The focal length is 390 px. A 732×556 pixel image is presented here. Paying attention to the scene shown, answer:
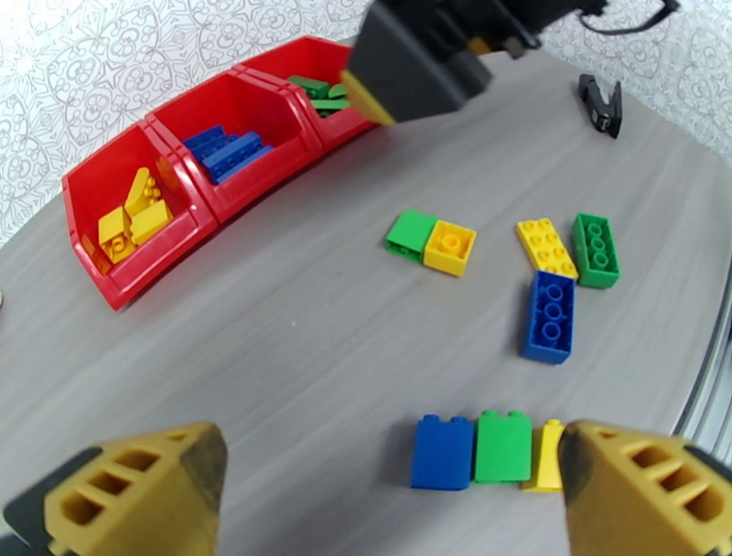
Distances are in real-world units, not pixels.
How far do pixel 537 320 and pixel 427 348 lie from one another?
0.081 metres

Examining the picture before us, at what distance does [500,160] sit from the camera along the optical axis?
376 mm

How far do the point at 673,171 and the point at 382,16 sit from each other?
45.9 centimetres

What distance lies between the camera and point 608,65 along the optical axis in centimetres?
55.0

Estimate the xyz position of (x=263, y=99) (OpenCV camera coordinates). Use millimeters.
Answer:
(-122, -172, 349)

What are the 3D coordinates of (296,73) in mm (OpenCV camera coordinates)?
(-114, -256, 447)

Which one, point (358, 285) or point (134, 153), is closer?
point (358, 285)

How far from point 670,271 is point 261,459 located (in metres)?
0.384

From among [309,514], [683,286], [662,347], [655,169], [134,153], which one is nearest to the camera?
[309,514]

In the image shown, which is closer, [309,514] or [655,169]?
[309,514]

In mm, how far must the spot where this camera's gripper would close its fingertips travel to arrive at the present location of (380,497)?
143

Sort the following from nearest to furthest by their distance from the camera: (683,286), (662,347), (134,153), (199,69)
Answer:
(662,347), (683,286), (134,153), (199,69)

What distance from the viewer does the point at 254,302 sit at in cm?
28.5

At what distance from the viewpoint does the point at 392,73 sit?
15.1cm

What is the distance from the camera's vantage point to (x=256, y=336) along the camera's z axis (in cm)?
26.8

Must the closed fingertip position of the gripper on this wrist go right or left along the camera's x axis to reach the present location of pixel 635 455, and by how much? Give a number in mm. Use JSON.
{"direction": "right", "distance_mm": 58}

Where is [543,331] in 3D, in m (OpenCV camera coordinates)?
(0.108, 0.043, 0.241)

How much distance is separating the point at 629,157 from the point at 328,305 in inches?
15.87

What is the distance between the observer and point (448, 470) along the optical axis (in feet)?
0.597

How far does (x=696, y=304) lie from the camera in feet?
0.869

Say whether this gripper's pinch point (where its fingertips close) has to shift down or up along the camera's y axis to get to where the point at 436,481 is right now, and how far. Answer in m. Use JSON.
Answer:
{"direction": "down", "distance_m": 0.066}

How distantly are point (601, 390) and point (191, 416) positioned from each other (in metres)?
0.294

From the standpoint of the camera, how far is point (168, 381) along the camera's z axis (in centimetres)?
24.5

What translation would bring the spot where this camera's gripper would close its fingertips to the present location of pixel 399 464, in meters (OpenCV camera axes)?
(0.008, 0.073, 0.123)

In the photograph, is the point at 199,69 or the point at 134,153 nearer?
the point at 134,153

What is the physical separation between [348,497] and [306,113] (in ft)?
1.042

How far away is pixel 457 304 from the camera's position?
0.914 ft
